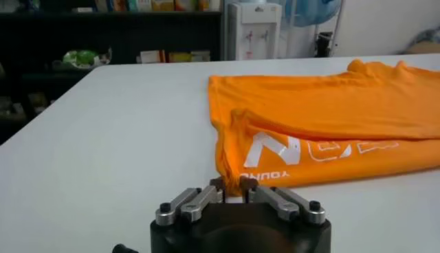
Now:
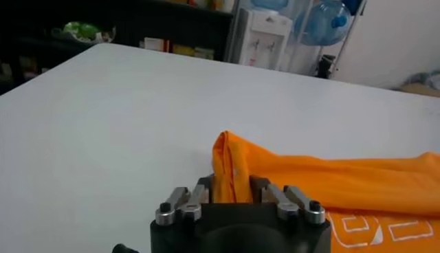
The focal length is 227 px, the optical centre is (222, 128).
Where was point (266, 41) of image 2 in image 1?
[259, 31]
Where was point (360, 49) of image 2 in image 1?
[357, 20]
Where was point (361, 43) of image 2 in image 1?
[356, 13]
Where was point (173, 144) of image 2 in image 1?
[182, 151]
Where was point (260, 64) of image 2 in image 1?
[257, 55]
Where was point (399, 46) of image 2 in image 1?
[397, 8]
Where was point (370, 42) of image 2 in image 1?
[366, 10]
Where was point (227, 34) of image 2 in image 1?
[219, 32]
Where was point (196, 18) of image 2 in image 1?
[186, 22]
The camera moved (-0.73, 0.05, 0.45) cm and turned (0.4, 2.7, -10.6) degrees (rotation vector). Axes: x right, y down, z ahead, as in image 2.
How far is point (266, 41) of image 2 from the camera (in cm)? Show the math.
Same point in image 1: (259, 31)
Lens distortion: small
Without the rotation = (259, 31) rotated by (-0.4, -2.7, 10.6) degrees = (265, 41)
Parallax in x = 265 - 266 = -1 px, too small to triangulate
Depth by eye ~ 151.1 cm
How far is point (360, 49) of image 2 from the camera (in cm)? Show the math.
Same point in image 1: (357, 20)
Lens distortion: small
Without the rotation = (357, 20) rotated by (-0.4, -2.7, 10.6) degrees = (359, 50)
Parallax in x = 359 - 360 = -1 px, too small to triangulate
Depth by eye ~ 197.7 cm
